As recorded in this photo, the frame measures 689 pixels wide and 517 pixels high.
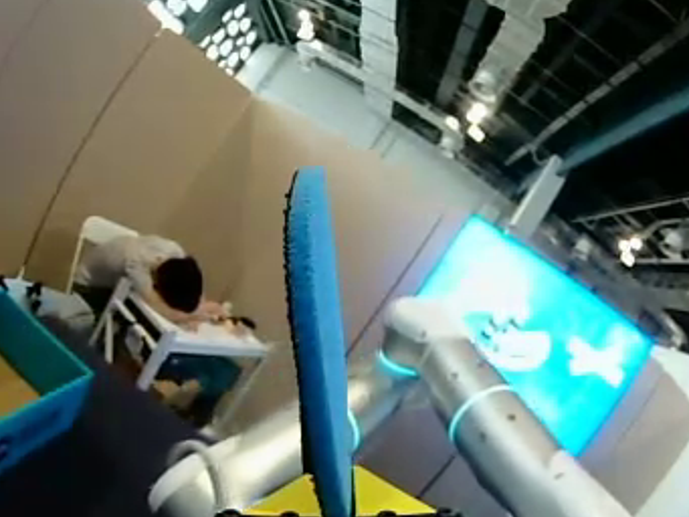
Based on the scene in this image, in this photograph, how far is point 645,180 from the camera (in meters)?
5.035

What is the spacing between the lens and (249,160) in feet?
8.486

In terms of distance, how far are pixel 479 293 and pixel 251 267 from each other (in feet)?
4.335

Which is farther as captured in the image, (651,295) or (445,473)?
(651,295)

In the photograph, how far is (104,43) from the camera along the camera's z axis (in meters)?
1.782

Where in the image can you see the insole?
[318,334]

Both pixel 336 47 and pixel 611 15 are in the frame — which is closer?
pixel 611 15

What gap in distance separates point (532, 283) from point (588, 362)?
43.1 cm

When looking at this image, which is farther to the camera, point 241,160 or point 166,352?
point 241,160

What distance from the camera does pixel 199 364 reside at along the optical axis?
1.877 meters

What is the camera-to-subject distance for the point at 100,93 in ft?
6.505

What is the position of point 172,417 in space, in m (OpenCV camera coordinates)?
(-0.445, 0.399, 0.983)

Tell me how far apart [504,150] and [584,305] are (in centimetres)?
640.8

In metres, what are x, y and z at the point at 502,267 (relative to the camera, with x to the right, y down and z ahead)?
(0.692, 0.030, 1.794)

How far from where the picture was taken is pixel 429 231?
227.1 cm

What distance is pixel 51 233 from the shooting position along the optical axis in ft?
6.913

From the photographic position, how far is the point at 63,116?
183.2 cm

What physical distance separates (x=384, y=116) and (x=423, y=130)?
0.801 m
